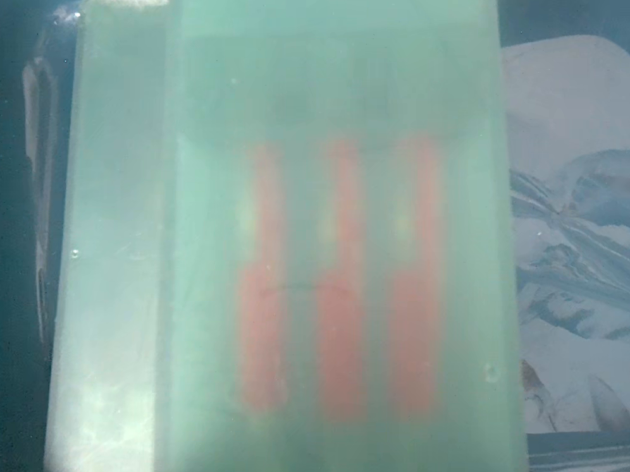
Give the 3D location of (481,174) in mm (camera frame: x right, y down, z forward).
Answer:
(32, -11, 79)

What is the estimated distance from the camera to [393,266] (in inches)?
3.02

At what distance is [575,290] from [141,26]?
17.6 cm

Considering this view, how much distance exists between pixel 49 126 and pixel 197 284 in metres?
0.121

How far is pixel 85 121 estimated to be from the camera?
0.154 metres

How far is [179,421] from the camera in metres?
0.074

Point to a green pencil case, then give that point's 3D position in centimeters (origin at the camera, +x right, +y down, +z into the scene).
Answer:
(339, 249), at (0.5, 0.2, 7.8)

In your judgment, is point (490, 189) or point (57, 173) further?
point (57, 173)

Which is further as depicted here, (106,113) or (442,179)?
(106,113)

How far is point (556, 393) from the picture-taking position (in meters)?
0.146

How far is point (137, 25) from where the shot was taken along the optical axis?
0.153 metres

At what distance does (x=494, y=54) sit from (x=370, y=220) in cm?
4.0

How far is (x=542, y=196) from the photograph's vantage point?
5.87 inches

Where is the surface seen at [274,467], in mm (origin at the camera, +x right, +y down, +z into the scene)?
(-6, 35, 70)

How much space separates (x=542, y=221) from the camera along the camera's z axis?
5.85 inches

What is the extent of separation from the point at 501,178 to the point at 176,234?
6.2cm

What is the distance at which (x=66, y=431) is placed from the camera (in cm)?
14.8
